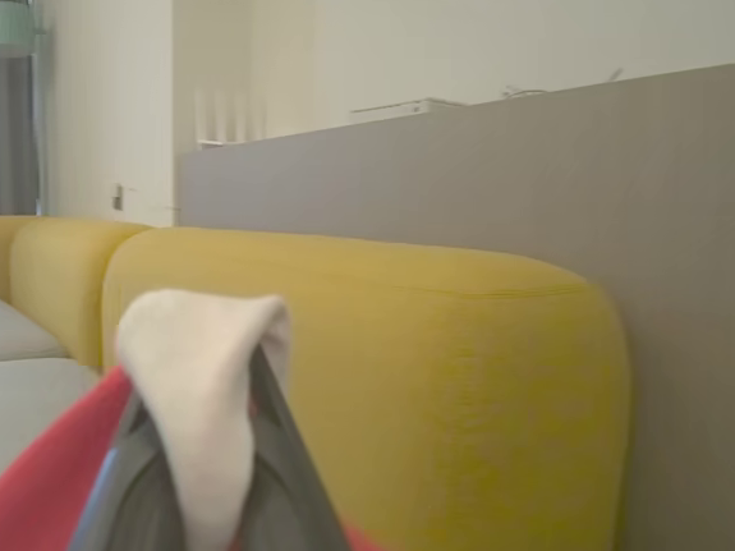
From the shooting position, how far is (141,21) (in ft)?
6.443

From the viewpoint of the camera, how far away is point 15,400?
1.040m

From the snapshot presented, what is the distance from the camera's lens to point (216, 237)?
1182 mm

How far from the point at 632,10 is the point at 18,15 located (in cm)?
274.3

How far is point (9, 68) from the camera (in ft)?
10.319

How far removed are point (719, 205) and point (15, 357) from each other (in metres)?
1.497

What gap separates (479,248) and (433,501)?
1.464 feet

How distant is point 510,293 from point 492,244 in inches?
11.66

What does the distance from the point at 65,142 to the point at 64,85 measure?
27.8cm

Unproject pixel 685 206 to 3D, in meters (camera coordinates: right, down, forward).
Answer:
(0.345, -0.077, 0.800)

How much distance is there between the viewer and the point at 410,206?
111.9cm

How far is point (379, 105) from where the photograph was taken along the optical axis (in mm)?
1558

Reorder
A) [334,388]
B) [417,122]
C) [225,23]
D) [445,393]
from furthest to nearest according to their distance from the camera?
[225,23]
[417,122]
[334,388]
[445,393]

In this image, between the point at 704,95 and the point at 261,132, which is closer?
the point at 704,95

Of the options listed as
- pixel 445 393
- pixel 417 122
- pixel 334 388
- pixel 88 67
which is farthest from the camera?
pixel 88 67

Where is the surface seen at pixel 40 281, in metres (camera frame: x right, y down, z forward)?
(-1.094, 0.021, 1.935)

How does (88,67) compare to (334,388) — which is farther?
(88,67)

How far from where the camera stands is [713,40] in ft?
3.402

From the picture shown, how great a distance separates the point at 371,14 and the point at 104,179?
1.317 meters

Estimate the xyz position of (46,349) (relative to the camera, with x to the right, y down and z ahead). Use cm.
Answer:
(-86.7, 20.6, 156.8)

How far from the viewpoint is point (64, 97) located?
2746 mm

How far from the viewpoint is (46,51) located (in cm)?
299.2

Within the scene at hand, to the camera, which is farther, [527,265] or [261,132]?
[261,132]
